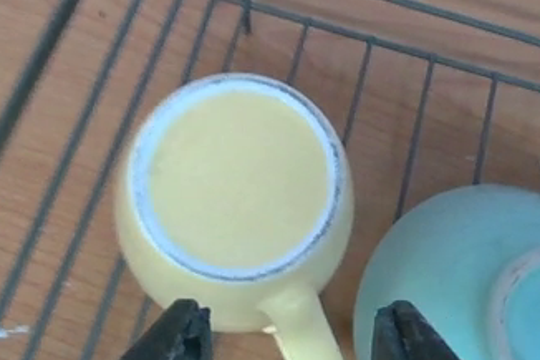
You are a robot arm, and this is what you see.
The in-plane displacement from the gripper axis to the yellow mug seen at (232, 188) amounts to 1.6cm left and 2.4cm down.
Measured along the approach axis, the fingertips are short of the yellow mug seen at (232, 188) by 6.9cm.
